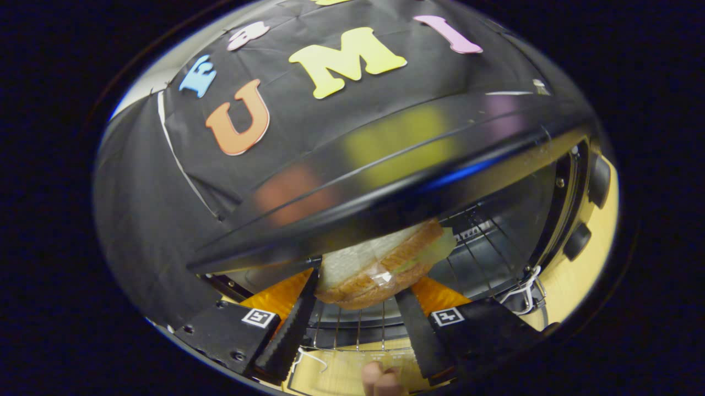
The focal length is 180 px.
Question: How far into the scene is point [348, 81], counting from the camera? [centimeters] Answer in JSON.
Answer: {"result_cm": 42}

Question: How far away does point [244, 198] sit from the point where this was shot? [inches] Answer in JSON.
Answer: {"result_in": 24}

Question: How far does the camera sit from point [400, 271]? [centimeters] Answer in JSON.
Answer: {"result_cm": 10}

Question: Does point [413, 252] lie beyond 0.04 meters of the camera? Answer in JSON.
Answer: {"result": true}

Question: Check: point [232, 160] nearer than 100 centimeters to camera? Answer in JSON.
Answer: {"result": true}

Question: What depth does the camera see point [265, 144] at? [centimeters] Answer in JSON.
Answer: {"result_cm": 52}

